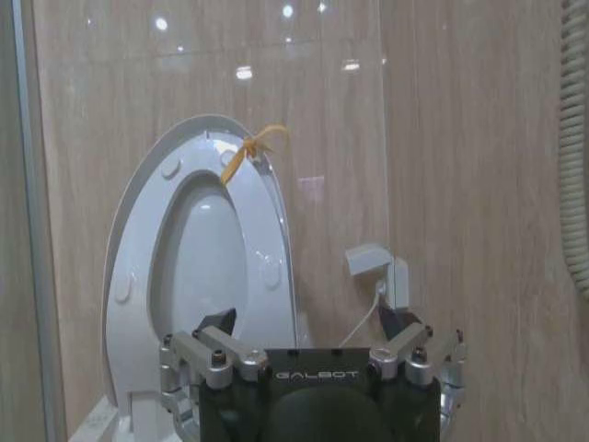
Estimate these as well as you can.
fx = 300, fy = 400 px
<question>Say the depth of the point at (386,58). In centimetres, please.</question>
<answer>approx. 90.4 centimetres</answer>
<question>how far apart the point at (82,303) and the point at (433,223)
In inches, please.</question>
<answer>approx. 41.8 inches</answer>
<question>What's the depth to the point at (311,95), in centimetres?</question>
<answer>approx. 95.4 centimetres</answer>
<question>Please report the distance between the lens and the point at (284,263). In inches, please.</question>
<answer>approx. 23.3 inches</answer>
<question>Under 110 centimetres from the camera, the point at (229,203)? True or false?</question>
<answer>true</answer>
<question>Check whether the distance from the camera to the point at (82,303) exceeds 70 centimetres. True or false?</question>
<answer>true</answer>
